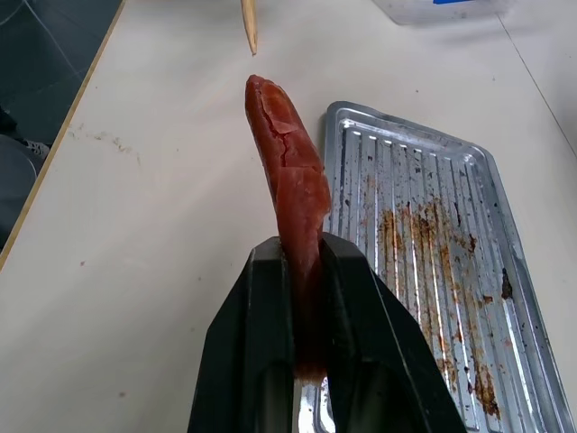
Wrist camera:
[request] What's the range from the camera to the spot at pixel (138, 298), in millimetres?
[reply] The spot at pixel (138, 298) sits about 174 millimetres away.
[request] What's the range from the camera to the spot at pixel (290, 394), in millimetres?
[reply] The spot at pixel (290, 394) sits about 61 millimetres away.
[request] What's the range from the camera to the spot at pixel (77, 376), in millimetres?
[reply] The spot at pixel (77, 376) sits about 152 millimetres away.
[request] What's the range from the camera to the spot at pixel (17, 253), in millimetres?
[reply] The spot at pixel (17, 253) sits about 169 millimetres away.
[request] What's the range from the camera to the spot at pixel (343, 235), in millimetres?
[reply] The spot at pixel (343, 235) sits about 220 millimetres away.
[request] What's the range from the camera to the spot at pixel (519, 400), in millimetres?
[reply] The spot at pixel (519, 400) sits about 194 millimetres away.
